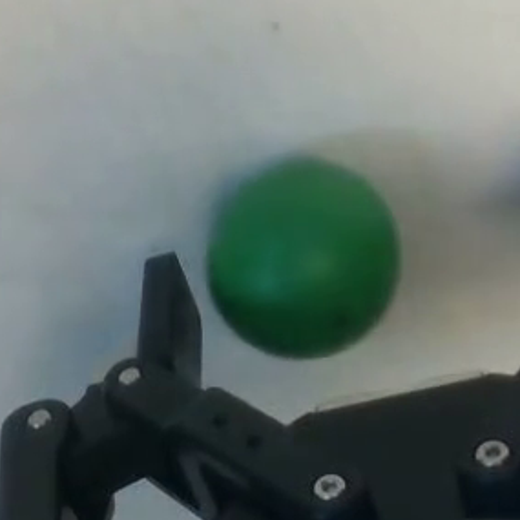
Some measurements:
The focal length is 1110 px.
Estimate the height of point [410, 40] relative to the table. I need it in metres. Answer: 0.000 m.
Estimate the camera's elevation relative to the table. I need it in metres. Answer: 0.224 m.
